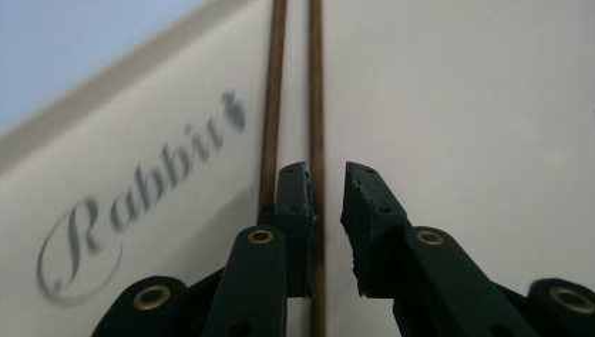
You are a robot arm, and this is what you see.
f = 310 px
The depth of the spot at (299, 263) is 75 mm.
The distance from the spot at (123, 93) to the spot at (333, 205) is 109 mm.
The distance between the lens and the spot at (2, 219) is 121 mm.
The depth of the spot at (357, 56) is 162 mm.
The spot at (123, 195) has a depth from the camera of 128 mm.
